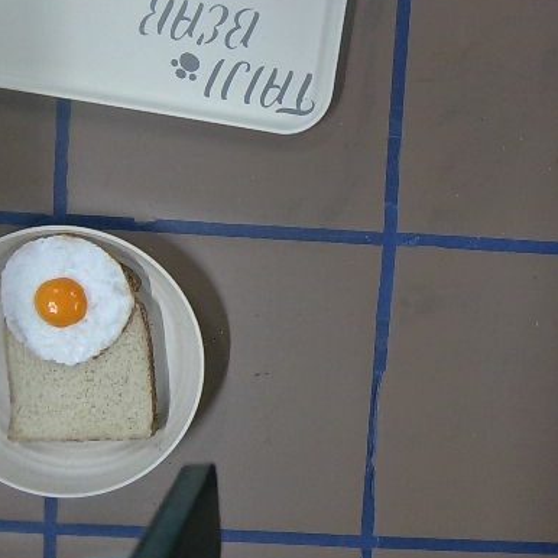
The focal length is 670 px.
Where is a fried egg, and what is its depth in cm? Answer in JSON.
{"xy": [68, 301], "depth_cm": 47.2}
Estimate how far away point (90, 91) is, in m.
0.489
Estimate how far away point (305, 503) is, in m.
0.522
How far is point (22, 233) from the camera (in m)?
0.473
